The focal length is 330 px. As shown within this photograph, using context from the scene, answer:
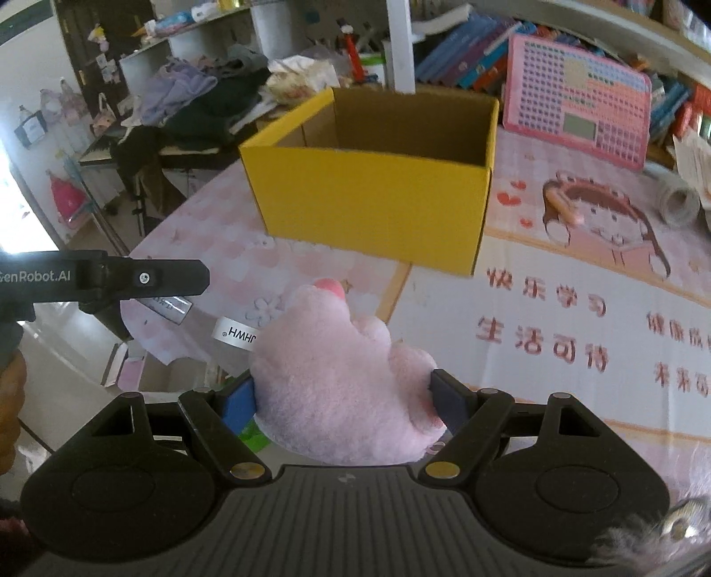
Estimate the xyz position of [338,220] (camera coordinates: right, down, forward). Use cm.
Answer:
(-0.5, -7.4, 32.4)

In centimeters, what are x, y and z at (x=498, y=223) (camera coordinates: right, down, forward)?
(18.3, -8.4, 35.5)

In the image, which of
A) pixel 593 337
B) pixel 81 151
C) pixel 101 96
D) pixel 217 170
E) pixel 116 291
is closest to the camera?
pixel 116 291

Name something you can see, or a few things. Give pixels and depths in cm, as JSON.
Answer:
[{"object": "pink plush toy", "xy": [338, 382], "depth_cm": 11.9}]

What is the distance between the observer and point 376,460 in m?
0.12

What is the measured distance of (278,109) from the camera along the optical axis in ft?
1.89

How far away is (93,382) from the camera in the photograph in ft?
3.76

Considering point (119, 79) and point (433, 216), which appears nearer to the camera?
point (433, 216)

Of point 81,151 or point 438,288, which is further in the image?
point 81,151

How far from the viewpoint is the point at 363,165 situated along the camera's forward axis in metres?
0.26

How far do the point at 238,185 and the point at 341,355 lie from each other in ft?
1.44

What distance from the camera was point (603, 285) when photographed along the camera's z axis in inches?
10.94

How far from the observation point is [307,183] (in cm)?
30.1

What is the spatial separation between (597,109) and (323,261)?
1.984 feet

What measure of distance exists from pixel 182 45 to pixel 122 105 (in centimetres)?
103.7

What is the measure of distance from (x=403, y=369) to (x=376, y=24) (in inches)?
39.11

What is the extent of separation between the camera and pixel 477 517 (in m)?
0.04

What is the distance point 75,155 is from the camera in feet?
5.35
